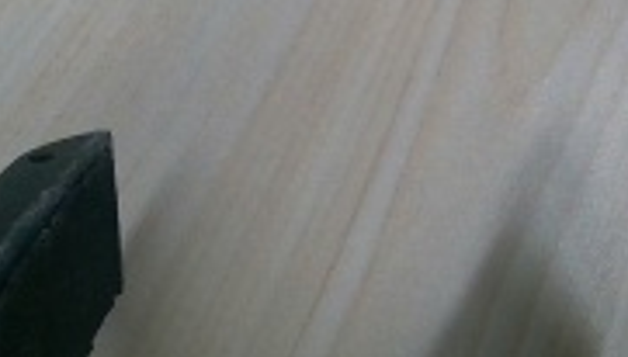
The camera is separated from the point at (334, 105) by 4.8 in.
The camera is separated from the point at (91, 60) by 4.7 in.
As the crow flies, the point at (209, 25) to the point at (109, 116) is 0.9 in.
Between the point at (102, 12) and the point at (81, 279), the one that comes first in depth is the point at (81, 279).
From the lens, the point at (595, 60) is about 5.1 in away.
